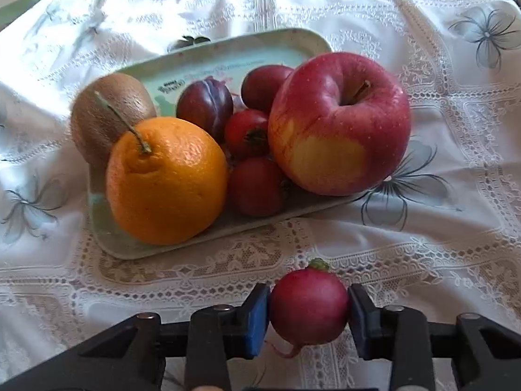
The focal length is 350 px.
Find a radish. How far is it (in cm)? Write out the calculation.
Location: (309, 308)
Endpoints: (293, 270), (319, 345)
Size in the image = sqrt((319 - 293)^2 + (345 - 270)^2) = 79 px
Real size: about 3.2 cm
Distance from the camera = focal length * real size / size in the image = 350 * 3.2 / 79 = 14.2 cm
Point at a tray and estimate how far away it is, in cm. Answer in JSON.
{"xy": [196, 51], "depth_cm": 23.8}
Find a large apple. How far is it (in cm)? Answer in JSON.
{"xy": [339, 124], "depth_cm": 15.6}
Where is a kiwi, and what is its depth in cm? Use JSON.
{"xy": [96, 126], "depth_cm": 17.4}
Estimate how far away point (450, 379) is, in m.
0.15
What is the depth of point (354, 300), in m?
0.12
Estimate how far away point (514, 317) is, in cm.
16.9
